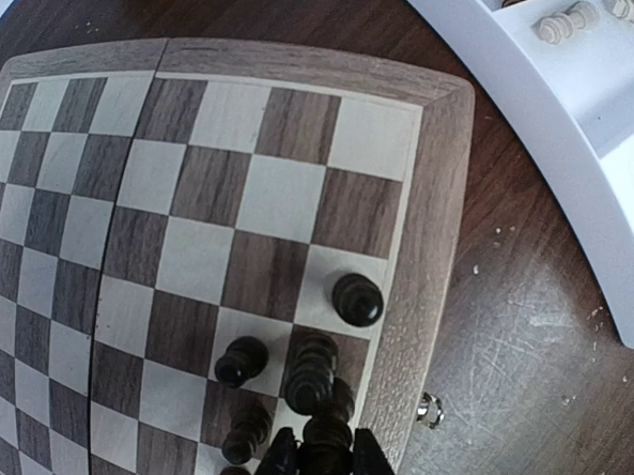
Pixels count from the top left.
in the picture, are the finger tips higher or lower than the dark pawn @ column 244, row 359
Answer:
lower
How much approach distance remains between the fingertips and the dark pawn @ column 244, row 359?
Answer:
1.0 in
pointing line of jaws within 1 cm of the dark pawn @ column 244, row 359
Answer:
no
